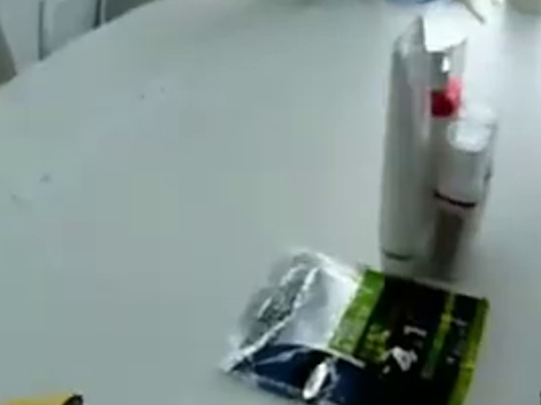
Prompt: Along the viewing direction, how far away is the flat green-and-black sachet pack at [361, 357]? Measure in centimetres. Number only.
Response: 26.2

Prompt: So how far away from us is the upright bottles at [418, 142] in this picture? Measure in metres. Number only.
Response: 0.220

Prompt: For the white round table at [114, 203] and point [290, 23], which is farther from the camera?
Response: point [290, 23]

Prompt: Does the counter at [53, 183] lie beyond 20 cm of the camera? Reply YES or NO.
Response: YES.

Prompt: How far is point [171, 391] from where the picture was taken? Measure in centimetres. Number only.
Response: 26.6

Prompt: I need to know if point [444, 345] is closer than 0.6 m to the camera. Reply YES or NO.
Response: YES.

